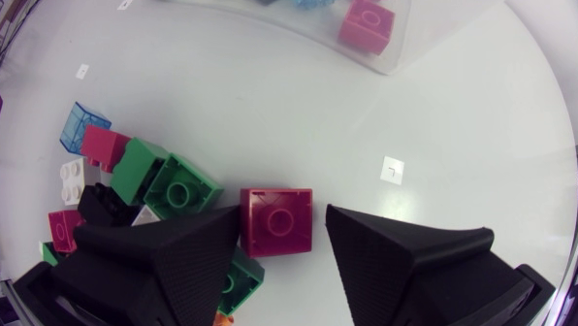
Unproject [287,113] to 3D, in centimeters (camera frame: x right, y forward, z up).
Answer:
(-0.1, 13.1, 3.0)

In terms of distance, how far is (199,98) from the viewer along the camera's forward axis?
0.129 meters

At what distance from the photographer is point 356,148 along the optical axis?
5.12 inches

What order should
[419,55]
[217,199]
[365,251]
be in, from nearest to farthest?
1. [365,251]
2. [217,199]
3. [419,55]

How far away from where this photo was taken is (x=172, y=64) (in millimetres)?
131

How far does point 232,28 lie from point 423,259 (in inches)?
6.72

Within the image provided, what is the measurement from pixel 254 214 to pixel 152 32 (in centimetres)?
16.7

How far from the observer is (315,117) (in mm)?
131

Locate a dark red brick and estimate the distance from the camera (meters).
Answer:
(275, 220), 0.109 meters

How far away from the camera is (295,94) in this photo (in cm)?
13.2

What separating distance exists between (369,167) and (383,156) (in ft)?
0.039

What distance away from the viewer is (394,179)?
0.424ft

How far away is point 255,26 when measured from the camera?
13.7 cm

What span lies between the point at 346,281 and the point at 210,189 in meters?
0.082

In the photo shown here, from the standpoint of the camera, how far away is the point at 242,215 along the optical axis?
11.3 centimetres

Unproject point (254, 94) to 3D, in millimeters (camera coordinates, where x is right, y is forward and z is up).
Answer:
(-21, 131, 42)

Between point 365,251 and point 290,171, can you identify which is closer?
point 365,251
